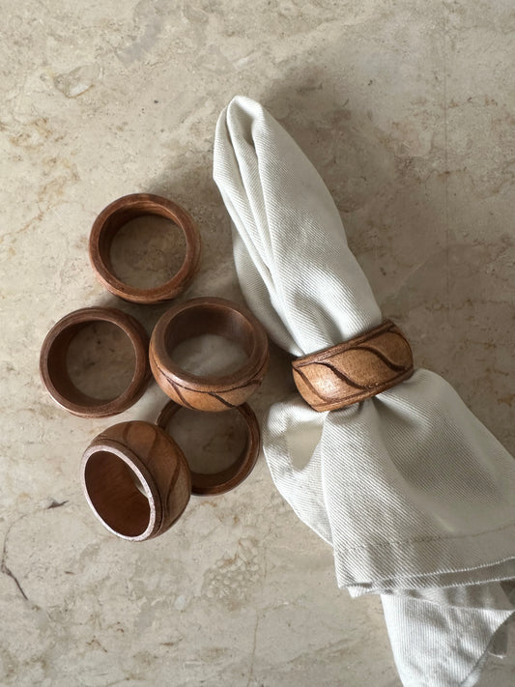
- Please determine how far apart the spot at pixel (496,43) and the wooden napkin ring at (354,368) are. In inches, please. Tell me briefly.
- I get 6.7 in.
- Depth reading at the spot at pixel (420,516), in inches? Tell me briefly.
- The depth is 12.5 in.
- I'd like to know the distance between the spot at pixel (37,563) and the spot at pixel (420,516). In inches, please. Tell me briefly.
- Straight line: 6.9 in.
